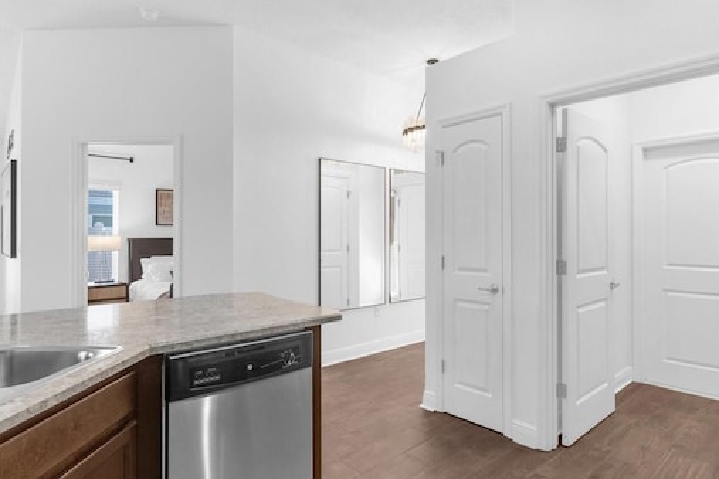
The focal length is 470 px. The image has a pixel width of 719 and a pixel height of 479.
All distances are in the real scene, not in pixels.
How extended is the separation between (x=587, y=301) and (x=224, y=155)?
2.82m

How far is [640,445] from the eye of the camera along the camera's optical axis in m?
2.71

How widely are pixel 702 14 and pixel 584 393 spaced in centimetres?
209

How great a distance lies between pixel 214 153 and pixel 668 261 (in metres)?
3.68

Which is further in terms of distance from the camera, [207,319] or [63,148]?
[63,148]

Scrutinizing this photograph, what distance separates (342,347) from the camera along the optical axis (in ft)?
14.9

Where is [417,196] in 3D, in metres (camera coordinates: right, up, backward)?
(0.65, 0.49, -5.22)

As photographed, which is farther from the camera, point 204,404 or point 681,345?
point 681,345

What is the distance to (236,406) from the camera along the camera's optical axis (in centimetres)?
169

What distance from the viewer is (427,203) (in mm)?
3285

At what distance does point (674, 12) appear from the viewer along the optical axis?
2.15m

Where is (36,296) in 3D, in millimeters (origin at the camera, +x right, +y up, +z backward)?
(-2553, -452, -3644)

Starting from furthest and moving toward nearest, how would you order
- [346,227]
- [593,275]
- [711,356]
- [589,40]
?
[346,227], [711,356], [593,275], [589,40]

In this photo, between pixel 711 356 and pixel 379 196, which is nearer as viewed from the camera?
pixel 711 356

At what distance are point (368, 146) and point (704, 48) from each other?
3.05 metres

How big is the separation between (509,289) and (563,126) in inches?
39.1

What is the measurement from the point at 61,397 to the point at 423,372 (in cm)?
344

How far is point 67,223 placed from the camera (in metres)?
3.67

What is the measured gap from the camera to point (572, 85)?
2.49m

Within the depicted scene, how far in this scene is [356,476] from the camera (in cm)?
238

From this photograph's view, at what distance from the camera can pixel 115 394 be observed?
1402 millimetres

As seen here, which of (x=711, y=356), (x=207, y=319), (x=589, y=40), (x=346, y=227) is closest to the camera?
(x=207, y=319)

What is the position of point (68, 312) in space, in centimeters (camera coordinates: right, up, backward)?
(-129, -32, -204)
